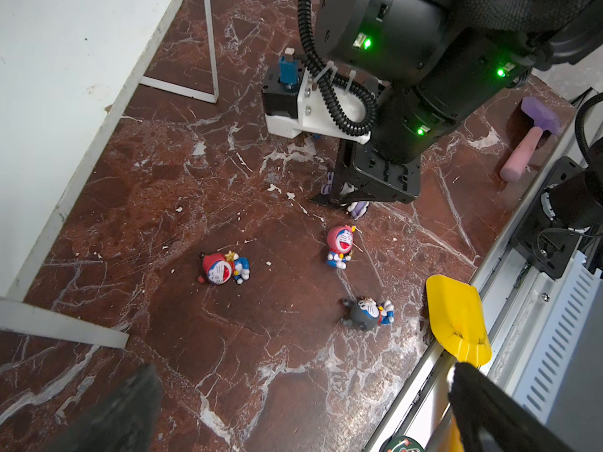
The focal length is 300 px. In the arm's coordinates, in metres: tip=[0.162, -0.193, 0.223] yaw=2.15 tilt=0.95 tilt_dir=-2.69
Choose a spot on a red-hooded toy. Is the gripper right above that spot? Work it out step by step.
Red-hooded toy: at (223, 267)
Where the gripper would land: (261, 377)
Offset right in the image: about -0.043 m
Offset up in the image: about 0.089 m
Image right, in the arm's axes = (cos(yaw), sin(yaw)) = (cos(2.15), sin(2.15)) = (-0.547, 0.837)
Image up, in the arm's axes = (-sin(yaw), cos(yaw)) = (-0.837, -0.547)
Move = offset right * image right + offset up * image up = -0.043 * (-0.547, 0.837) + 0.089 * (-0.837, -0.547) = (-0.051, -0.085) m
Goal = tip + move = (0.162, -0.193) + (-0.051, -0.085) = (0.111, -0.278) m
Length of the move = sqrt((-0.051)^2 + (-0.085)^2) = 0.099 m
Lined up (within 0.02 m)? 0.099 >= 0.02, so no
